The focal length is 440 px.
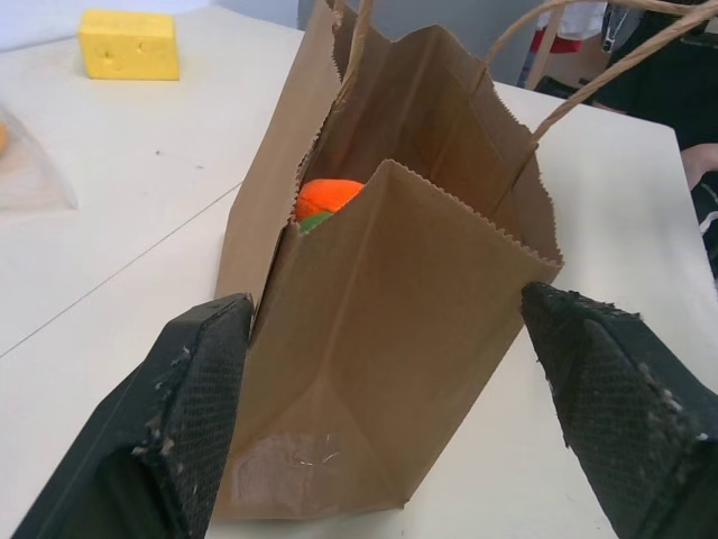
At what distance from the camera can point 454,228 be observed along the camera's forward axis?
0.370 feet

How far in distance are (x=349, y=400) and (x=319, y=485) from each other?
0.127ft

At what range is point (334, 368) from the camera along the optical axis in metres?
0.184

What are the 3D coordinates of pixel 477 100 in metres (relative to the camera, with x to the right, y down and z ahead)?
(0.048, -0.069, 0.179)

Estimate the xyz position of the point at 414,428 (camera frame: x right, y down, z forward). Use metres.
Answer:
(0.021, 0.059, 0.165)

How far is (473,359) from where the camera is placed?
0.128 m

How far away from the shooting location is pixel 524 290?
0.102 m

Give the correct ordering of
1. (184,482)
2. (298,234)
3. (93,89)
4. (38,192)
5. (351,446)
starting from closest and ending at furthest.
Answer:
1. (184,482)
2. (298,234)
3. (351,446)
4. (38,192)
5. (93,89)

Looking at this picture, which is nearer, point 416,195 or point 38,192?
point 416,195

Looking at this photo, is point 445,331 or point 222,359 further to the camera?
point 445,331

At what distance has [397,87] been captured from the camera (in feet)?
0.728

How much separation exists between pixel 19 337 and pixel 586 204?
1.500ft

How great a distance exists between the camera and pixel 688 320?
32.5 cm

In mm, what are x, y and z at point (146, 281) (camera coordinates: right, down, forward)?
(-133, 7, 275)

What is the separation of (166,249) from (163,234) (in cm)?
1.7

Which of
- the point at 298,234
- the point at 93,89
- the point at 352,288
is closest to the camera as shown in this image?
the point at 298,234

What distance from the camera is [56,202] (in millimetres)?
316

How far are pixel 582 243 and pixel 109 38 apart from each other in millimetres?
505

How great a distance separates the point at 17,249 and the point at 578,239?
1.388 feet

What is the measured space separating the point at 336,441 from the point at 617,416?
0.487ft

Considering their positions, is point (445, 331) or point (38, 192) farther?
point (38, 192)

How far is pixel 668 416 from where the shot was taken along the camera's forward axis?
2.33 inches

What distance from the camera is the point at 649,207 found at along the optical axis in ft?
1.442
